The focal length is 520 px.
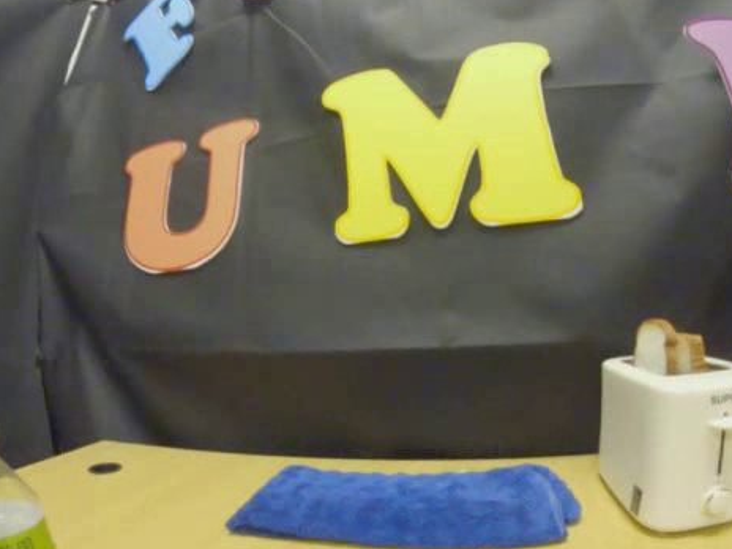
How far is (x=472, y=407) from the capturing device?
2.129 ft

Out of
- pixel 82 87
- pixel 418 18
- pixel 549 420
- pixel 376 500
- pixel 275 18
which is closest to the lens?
pixel 376 500

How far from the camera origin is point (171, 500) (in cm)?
53.4

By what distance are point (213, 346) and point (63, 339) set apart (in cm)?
42.7

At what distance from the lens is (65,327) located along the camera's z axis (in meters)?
0.942

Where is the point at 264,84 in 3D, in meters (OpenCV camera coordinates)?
(-0.181, -0.400, 0.853)

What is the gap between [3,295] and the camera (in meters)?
0.889

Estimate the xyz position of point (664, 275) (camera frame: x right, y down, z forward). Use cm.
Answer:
(37.6, -1.0, 55.6)

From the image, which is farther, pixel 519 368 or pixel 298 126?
pixel 298 126

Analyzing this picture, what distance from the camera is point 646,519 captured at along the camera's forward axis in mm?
363

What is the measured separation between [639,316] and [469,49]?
1.649 feet

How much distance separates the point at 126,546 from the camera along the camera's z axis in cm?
40.1

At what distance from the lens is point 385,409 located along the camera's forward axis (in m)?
0.690

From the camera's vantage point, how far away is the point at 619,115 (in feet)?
1.937

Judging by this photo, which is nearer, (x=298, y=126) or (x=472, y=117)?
(x=472, y=117)

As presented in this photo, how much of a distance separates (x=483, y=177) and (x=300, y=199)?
0.938 feet

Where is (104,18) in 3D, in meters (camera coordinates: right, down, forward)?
(-0.716, -0.854, 1.110)

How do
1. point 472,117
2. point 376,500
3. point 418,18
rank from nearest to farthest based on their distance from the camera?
1. point 376,500
2. point 472,117
3. point 418,18

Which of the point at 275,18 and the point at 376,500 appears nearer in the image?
the point at 376,500

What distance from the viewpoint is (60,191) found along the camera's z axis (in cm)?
99.0

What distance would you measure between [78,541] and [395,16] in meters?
0.967

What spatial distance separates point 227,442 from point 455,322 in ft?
1.473

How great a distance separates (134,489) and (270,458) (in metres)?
0.222
